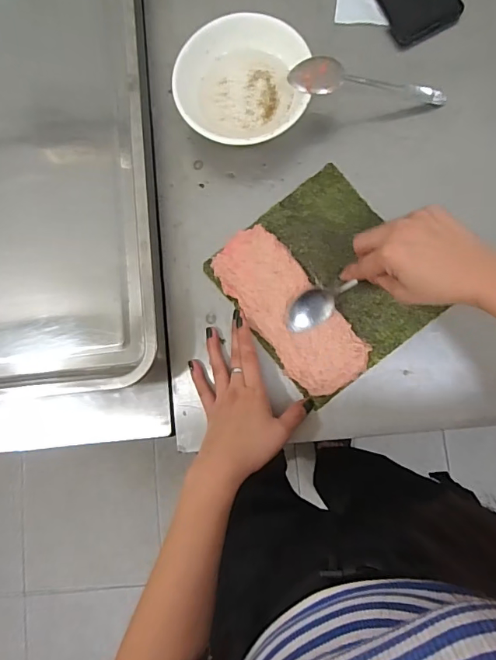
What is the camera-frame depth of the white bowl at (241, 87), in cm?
48.5
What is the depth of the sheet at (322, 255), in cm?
47.8
